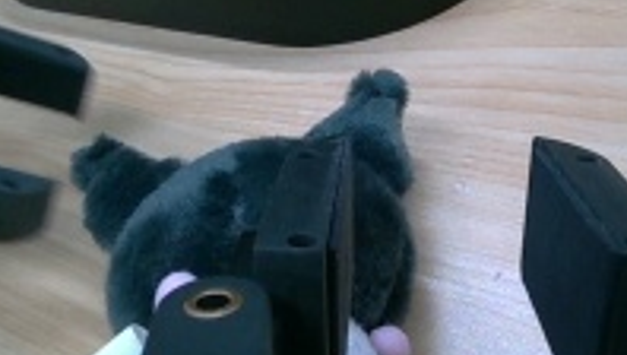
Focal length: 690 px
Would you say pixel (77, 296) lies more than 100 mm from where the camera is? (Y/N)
Y
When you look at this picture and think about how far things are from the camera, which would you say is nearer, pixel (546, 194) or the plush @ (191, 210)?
Closer: pixel (546, 194)
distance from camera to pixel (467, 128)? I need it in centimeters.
21 cm or so.
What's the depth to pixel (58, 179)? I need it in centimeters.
Somewhere near 26 cm.
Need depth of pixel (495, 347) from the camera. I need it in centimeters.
Its depth is about 16 cm.
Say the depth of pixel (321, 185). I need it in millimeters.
I'd estimate 90 mm.
